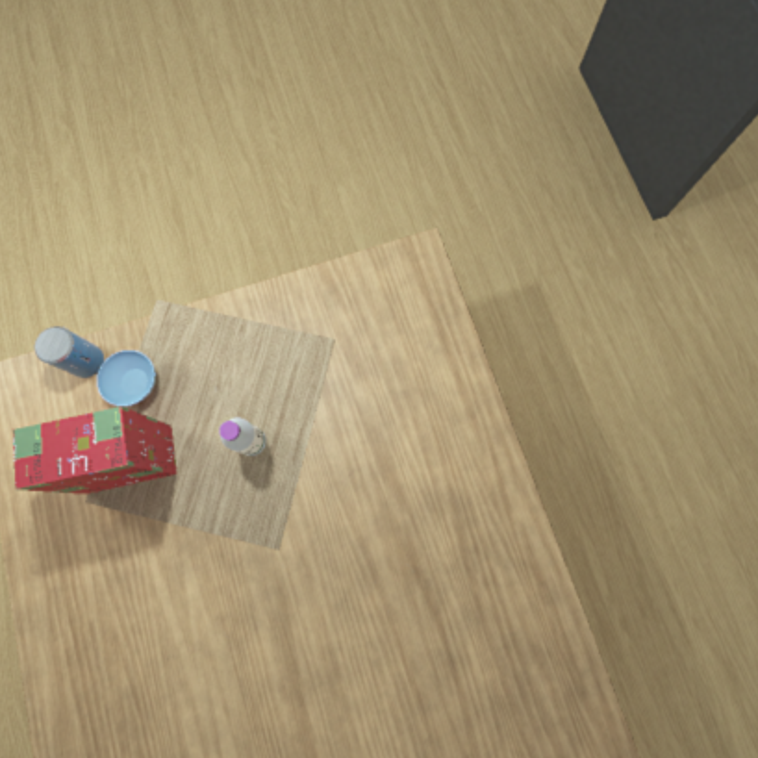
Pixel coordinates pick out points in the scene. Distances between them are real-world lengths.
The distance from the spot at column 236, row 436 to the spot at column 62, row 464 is 24.8 cm.
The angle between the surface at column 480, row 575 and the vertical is 90 deg.
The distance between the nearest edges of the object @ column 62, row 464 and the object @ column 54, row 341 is 12.2 cm.
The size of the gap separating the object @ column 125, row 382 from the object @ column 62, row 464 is 4.3 cm.
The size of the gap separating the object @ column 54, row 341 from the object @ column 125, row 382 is 1.9 cm.
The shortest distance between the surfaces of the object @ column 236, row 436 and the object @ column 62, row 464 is 11.2 cm.
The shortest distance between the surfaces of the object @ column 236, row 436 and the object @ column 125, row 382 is 17.1 cm.
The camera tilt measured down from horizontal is 78 deg.
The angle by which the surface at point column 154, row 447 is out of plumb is 0 deg.
